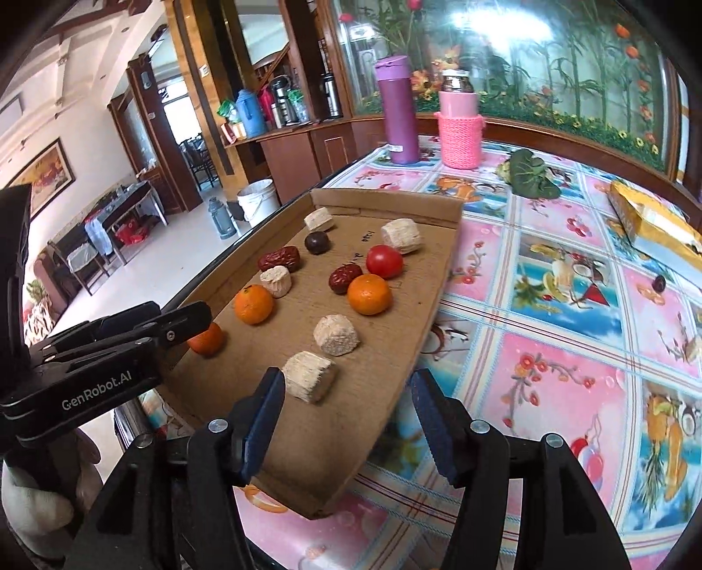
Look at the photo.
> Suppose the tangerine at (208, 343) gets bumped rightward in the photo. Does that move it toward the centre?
yes
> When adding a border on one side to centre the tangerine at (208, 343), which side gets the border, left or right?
left
